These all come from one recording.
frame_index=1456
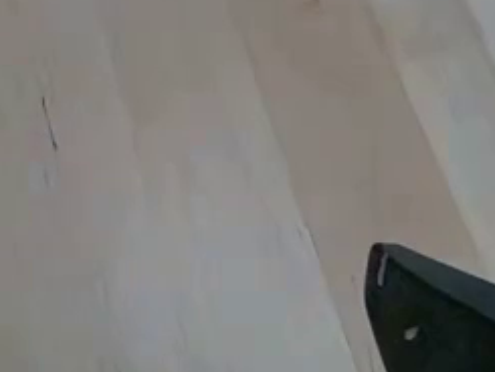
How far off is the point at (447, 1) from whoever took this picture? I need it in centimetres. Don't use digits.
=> Twenty-six centimetres.
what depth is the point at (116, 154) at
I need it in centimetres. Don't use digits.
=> Twenty-two centimetres.
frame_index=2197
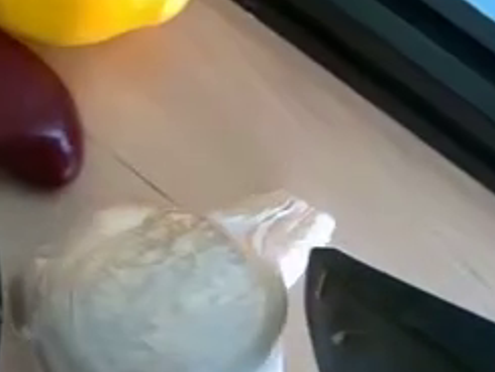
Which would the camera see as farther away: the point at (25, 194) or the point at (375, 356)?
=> The point at (25, 194).
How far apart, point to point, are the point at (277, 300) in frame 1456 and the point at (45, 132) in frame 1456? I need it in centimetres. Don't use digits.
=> Nine centimetres.
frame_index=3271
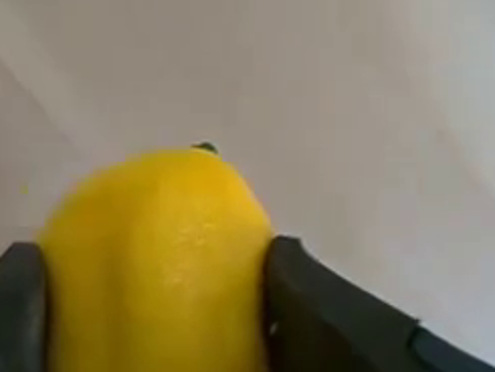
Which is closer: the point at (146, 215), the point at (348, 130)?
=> The point at (146, 215).
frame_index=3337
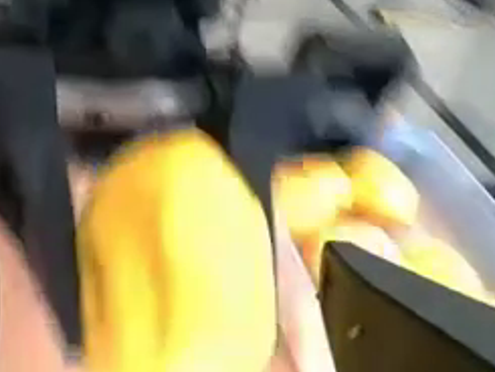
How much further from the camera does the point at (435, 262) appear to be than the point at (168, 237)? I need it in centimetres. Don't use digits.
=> Thirty-nine centimetres.
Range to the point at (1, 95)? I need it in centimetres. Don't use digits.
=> Sixteen centimetres.
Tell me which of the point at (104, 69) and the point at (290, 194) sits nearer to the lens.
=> The point at (104, 69).
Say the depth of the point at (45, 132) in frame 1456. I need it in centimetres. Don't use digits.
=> Twenty-two centimetres.
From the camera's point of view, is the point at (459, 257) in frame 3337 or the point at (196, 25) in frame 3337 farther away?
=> The point at (459, 257) in frame 3337.
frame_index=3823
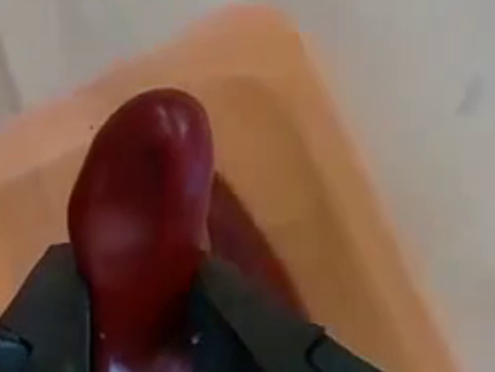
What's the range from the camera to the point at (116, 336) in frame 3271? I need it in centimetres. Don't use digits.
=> Nine centimetres.
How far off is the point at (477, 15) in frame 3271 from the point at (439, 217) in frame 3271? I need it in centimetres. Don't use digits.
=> Seven centimetres.
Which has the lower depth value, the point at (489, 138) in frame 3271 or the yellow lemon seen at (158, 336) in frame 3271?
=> The yellow lemon seen at (158, 336) in frame 3271.
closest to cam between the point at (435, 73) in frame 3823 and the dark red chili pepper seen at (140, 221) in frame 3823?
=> The dark red chili pepper seen at (140, 221) in frame 3823.
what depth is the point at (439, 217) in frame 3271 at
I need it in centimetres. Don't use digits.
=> Twenty-three centimetres.
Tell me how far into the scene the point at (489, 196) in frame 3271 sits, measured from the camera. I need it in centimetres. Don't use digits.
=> Twenty-four centimetres.
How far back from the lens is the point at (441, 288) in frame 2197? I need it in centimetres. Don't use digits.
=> Fifteen centimetres.
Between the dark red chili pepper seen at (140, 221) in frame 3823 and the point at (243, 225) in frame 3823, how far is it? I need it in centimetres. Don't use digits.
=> Fifteen centimetres.
